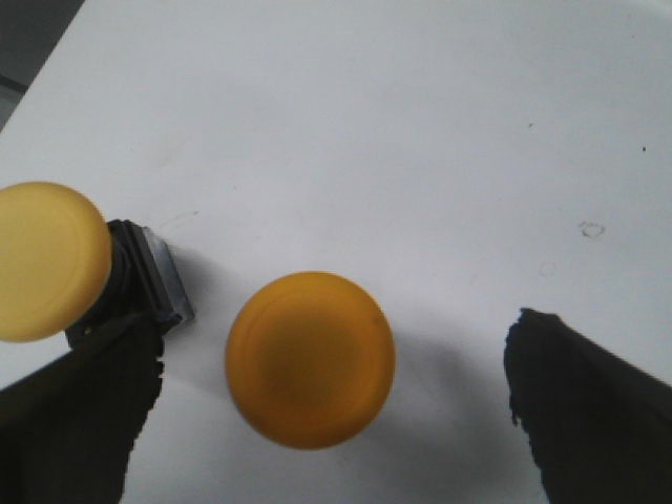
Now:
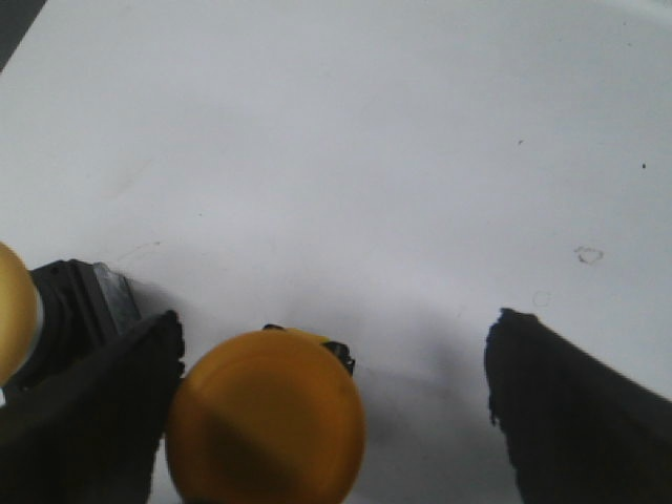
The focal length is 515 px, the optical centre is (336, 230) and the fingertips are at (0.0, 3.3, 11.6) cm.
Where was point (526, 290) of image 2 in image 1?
[532, 262]
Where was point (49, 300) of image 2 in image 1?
[115, 251]
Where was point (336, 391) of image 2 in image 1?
[371, 321]
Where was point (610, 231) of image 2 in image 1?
[612, 208]
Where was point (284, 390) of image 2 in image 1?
[325, 319]
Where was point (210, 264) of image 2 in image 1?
[243, 232]
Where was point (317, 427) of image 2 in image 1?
[355, 352]
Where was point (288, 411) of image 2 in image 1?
[329, 337]
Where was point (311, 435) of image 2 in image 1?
[349, 358]
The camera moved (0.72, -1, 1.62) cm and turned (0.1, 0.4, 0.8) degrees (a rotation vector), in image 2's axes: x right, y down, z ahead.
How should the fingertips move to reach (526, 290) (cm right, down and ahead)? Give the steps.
Match in image 1: (532, 262)
Lens distortion: small
Corrected for the turn = (532, 262) rotated by (-0.1, -0.4, -0.8) degrees = (528, 260)
Disparity in y = 260 - 290 = -30 px
Pixels from centre = 260 - 230 = 30 px
Depth = (focal length * move down - pixels from centre * move ahead) / disparity = (515 * (-1) - 30 * 1.62) / (-30) = (-515 - 48.6) / (-30) = -563.6 / (-30) = 18.8 cm
Right of the camera = (x - centre x) * depth / focal length = (526 - 336) * 18.8 / 515 = 6.9 cm
Down from the camera = (y - centre y) * depth / focal length = (290 - 230) * 18.8 / 515 = 2.2 cm
Offset = (right, down, depth) - fingertips = (6.9, 2.2, 18.8) - (0.0, 3.3, 11.6) = (6.9, -1.1, 7.2) cm
Would closing now pinch that exact spot? no
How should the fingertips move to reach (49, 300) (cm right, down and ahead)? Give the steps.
Match in image 1: (115, 251)
Lens distortion: small
Corrected for the turn = (115, 251) rotated by (-0.1, -0.4, -0.8) degrees = (111, 255)
Disparity in x = 111 - 49 = 62 px
Pixels from centre = 111 - 336 = -225 px
Depth = (focal length * move right - pixels from centre * move ahead) / disparity = (515 * 0.72 - (-225) * 1.62) / 62 = (370.8 - (-364.5)) / 62 = 735.3 / 62 = 11.9 cm
Right of the camera = (x - centre x) * depth / focal length = (49 - 336) * 11.9 / 515 = -6.6 cm
Down from the camera = (y - centre y) * depth / focal length = (300 - 230) * 11.9 / 515 = 1.6 cm
Offset = (right, down, depth) - fingertips = (-6.6, 1.6, 11.9) - (0.0, 3.3, 11.6) = (-6.6, -1.7, 0.3) cm
Would closing now pinch that exact spot? no
